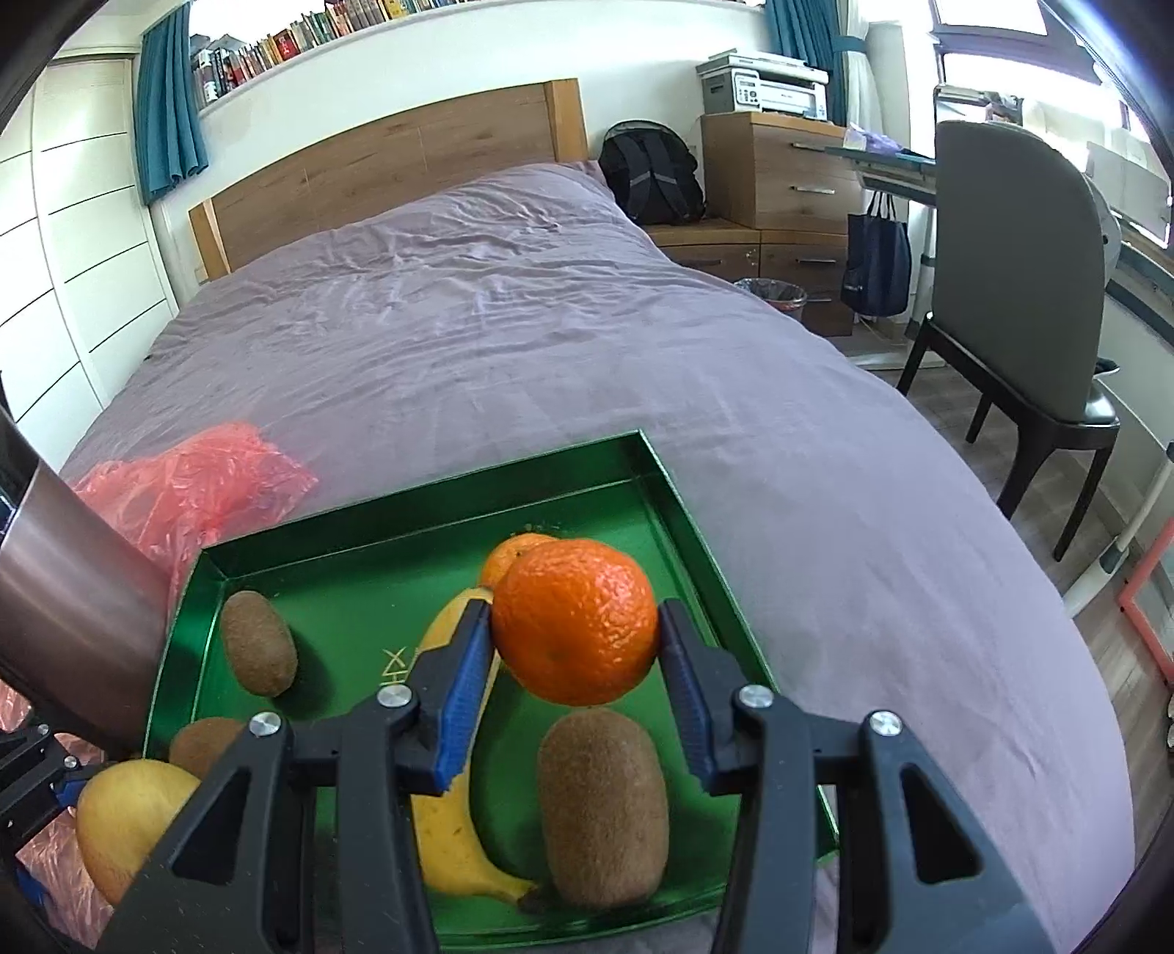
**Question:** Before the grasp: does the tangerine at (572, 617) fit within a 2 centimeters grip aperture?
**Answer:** no

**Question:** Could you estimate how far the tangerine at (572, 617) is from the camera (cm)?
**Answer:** approx. 10.1 centimeters

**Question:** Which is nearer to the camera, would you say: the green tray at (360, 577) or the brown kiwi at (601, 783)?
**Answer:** the brown kiwi

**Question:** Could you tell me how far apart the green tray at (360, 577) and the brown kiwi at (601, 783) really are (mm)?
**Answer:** approx. 177 millimeters

